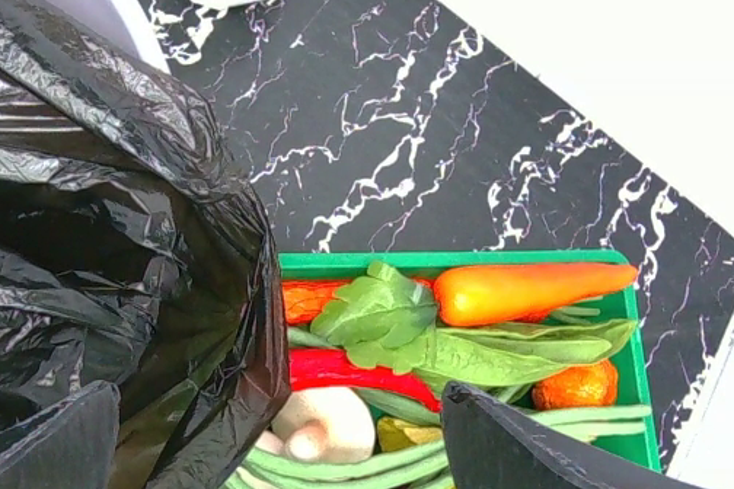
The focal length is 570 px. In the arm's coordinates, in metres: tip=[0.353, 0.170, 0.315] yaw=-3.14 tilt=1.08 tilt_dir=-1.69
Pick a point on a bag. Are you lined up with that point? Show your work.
Bag: at (47, 226)
Going straight down, the gripper lands at: (261, 404)
Gap right in the image: about -0.069 m
Gap up in the image: about 0.057 m
Image right, in the arm's axes = (cos(yaw), sin(yaw)) = (cos(-3.14), sin(-3.14)) = (-1.000, -0.002)
Image up, in the arm's axes = (-sin(yaw), cos(yaw)) = (0.002, -1.000)
Move = gap right * image right + gap up * image up = -0.069 * (-1.000, -0.002) + 0.057 * (0.002, -1.000) = (0.069, -0.057) m
Goal = tip + move = (0.353, 0.170) + (0.069, -0.057) = (0.422, 0.113) m
Length of the move = sqrt(0.069^2 + (-0.057)^2) = 0.089 m
Lined up (within 0.02 m)? 0.089 >= 0.02, so no
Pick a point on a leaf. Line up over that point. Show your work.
Leaf: at (388, 309)
Going straight down, the gripper lands at: (261, 404)
Gap right in the image: about 0.129 m
Gap up in the image: about 0.082 m
Image right, in the arm's axes = (cos(yaw), sin(yaw)) = (cos(-3.14), sin(-3.14)) = (-1.000, -0.002)
Image up, in the arm's axes = (-sin(yaw), cos(yaw)) = (0.002, -1.000)
Move = gap right * image right + gap up * image up = 0.129 * (-1.000, -0.002) + 0.082 * (0.002, -1.000) = (-0.129, -0.082) m
Goal = tip + move = (0.353, 0.170) + (-0.129, -0.082) = (0.224, 0.088) m
Length of the move = sqrt((-0.129)^2 + (-0.082)^2) = 0.153 m
Already lined up (within 0.02 m)? 0.153 >= 0.02, so no
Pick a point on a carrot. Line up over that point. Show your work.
Carrot: at (475, 296)
Going straight down, the gripper lands at: (261, 404)
Gap right in the image: about 0.189 m
Gap up in the image: about 0.090 m
Image right, in the arm's axes = (cos(yaw), sin(yaw)) = (cos(-3.14), sin(-3.14)) = (-1.000, -0.002)
Image up, in the arm's axes = (-sin(yaw), cos(yaw)) = (0.002, -1.000)
Move = gap right * image right + gap up * image up = 0.189 * (-1.000, -0.002) + 0.090 * (0.002, -1.000) = (-0.189, -0.090) m
Goal = tip + move = (0.353, 0.170) + (-0.189, -0.090) = (0.164, 0.080) m
Length of the move = sqrt((-0.189)^2 + (-0.090)^2) = 0.209 m
Already lined up (within 0.02 m)? 0.209 >= 0.02, so no
